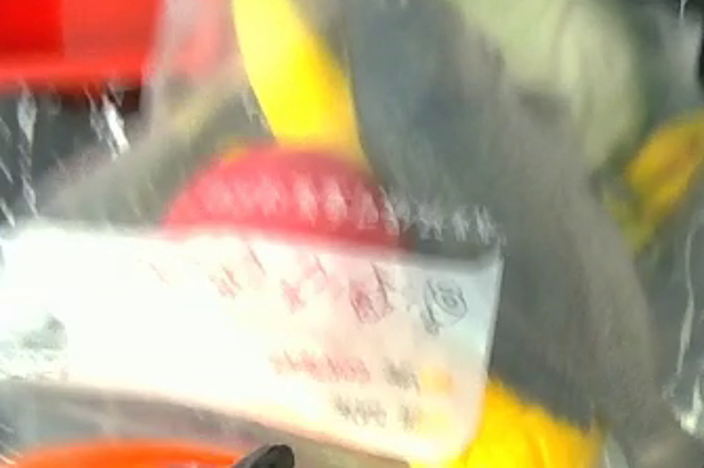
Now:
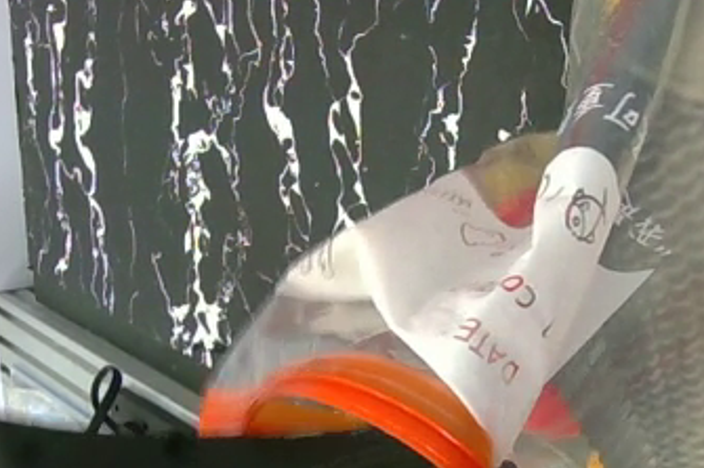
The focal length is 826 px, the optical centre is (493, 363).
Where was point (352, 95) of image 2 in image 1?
hidden
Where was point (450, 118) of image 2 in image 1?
hidden
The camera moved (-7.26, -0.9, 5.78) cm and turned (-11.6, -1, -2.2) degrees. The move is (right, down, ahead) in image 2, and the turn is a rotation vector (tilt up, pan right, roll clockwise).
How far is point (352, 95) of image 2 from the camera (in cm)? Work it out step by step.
Same point in image 1: hidden, so can't triangulate
Estimated depth: about 42.9 cm
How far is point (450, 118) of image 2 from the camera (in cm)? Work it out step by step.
Same point in image 1: hidden, so can't triangulate
Estimated depth: about 39.5 cm
